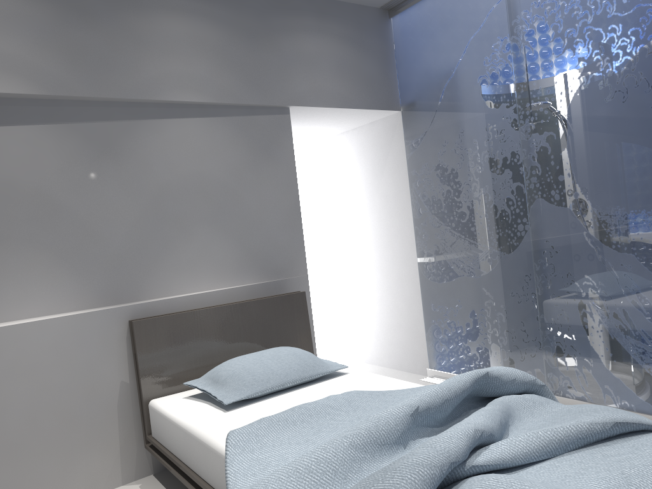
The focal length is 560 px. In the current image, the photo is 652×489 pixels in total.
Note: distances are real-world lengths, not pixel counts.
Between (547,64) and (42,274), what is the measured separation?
2.90 m

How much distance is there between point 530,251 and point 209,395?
6.60ft

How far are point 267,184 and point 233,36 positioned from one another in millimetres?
914

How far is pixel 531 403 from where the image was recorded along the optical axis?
197 centimetres

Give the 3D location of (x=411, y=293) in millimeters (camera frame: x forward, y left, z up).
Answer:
(4318, -650, -377)

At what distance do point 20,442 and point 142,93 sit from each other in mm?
1851

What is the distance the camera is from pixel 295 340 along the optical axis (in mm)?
3353

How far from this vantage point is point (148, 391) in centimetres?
287

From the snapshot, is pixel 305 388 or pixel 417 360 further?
pixel 417 360

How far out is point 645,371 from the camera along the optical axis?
9.29ft

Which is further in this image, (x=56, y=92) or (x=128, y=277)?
(x=128, y=277)

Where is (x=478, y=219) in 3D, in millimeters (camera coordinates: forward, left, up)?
(3660, -989, 163)

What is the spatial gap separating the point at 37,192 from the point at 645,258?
3.04m

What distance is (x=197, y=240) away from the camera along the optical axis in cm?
329

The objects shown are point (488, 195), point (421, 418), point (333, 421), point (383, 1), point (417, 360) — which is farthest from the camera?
point (417, 360)

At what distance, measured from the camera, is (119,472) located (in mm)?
2856

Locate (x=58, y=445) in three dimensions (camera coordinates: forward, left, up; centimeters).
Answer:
(268, 127, -95)

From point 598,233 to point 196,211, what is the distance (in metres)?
2.22

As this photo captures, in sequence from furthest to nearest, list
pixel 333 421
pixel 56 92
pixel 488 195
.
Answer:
pixel 488 195
pixel 56 92
pixel 333 421

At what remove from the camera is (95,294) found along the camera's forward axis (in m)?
2.98

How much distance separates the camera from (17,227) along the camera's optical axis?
279 centimetres

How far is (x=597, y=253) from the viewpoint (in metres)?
2.98
